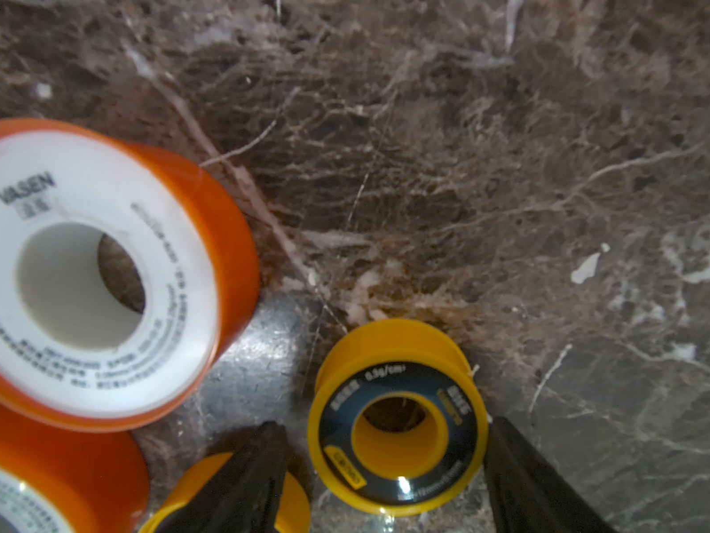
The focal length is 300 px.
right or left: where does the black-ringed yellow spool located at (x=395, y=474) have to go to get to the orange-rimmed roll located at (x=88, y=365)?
Left
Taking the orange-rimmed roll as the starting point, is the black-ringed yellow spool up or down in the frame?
Down
